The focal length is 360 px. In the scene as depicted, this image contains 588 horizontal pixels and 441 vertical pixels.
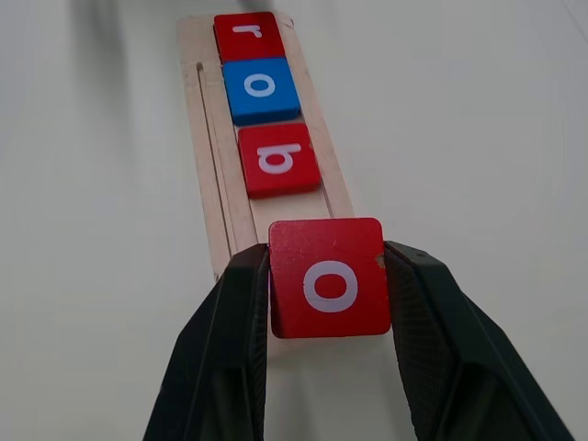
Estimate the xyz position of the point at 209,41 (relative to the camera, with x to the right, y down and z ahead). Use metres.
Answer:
(-0.040, -0.088, 0.177)

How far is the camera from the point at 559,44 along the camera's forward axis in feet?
0.730

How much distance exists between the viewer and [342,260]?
9.5 cm

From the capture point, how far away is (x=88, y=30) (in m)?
0.177

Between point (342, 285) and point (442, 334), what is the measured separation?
33 millimetres

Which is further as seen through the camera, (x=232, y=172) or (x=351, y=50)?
(x=351, y=50)

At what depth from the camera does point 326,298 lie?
0.092m

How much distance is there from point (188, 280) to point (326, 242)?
2.79 inches

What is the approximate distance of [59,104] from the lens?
0.531 feet

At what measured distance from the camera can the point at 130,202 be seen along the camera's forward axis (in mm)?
151

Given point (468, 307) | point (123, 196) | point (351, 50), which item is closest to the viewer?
point (468, 307)

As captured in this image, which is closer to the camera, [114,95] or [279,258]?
[279,258]

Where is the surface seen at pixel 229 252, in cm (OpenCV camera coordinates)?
(-2.4, 1.2, 14.3)

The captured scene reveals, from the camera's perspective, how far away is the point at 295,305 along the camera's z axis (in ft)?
0.300

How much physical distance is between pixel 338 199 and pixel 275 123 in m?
0.046

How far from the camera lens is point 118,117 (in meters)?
0.163

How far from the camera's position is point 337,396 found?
5.31 inches

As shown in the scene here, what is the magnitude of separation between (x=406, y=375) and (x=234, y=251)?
3.16 inches

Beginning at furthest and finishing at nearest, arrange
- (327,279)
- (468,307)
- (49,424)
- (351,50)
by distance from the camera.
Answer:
1. (351,50)
2. (49,424)
3. (327,279)
4. (468,307)

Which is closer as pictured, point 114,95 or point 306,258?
point 306,258

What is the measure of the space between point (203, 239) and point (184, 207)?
0.054 ft

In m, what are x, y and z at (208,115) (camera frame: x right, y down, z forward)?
(-0.037, -0.048, 0.165)

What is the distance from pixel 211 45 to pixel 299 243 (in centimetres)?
12.8
